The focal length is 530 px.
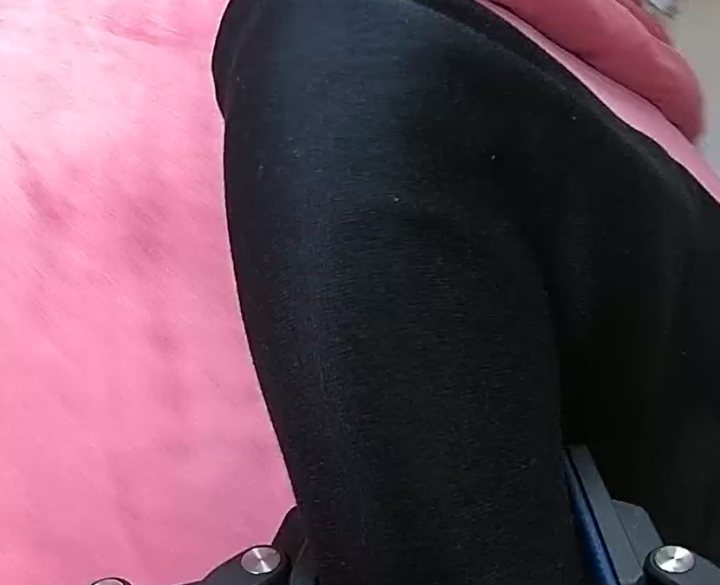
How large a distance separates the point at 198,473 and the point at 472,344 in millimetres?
153

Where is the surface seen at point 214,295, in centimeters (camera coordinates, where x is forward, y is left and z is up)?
(25.7, 7.2, -0.1)

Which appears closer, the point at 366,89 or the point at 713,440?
the point at 366,89

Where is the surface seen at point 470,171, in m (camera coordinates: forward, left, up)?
(0.102, -0.021, 0.024)

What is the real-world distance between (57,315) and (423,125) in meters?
0.19

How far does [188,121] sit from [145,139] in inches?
1.41

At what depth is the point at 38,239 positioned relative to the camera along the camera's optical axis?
228 mm

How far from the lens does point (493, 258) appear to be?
0.10 m

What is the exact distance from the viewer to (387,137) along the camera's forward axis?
0.315 feet

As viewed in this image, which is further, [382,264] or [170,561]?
[170,561]

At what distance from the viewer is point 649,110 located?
114.9 cm

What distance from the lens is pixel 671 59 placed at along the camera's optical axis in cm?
117.6

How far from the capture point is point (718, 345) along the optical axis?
0.19 m

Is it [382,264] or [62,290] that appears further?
[62,290]

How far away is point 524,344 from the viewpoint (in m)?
0.10

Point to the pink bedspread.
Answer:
[1,316]

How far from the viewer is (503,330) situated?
0.09 m

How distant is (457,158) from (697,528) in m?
0.15

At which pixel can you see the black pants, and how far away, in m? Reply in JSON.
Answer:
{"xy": [477, 273], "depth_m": 0.094}
